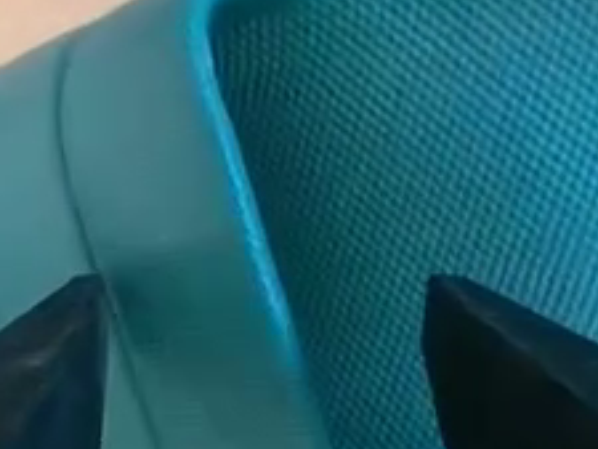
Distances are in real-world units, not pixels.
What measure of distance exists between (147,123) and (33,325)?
28 mm

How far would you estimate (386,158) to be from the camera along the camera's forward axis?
0.438ft

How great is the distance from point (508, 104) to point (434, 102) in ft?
0.034

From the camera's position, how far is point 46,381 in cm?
7.3

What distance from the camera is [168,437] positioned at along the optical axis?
0.108m

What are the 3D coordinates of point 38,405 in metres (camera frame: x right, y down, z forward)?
(-0.022, 0.015, 0.070)

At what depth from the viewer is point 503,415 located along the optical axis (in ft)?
0.260

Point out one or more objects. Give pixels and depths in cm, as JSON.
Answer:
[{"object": "strap", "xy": [160, 370], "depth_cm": 10.5}]

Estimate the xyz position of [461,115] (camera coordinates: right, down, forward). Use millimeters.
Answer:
(23, -16, 130)

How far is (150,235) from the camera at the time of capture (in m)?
0.101

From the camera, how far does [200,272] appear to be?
10.2cm

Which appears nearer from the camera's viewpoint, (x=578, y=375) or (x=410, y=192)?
(x=578, y=375)

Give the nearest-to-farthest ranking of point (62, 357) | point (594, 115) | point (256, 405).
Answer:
point (62, 357)
point (256, 405)
point (594, 115)

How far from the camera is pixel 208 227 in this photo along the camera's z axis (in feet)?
0.329

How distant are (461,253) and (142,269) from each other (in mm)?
54

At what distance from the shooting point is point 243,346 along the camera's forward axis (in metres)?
0.102

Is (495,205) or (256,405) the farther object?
(495,205)
